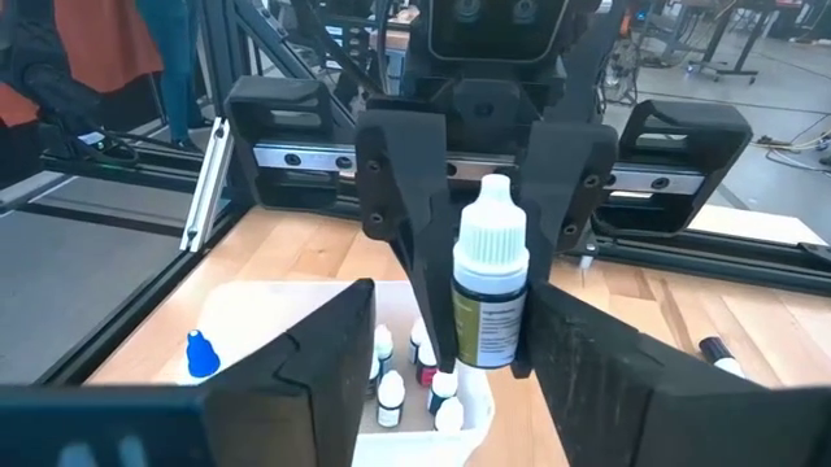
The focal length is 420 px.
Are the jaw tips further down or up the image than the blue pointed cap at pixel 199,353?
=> up
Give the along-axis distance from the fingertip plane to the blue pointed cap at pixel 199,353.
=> ~7.6 centimetres
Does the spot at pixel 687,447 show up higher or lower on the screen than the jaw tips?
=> lower
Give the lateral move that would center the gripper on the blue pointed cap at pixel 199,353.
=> 11.7 centimetres left
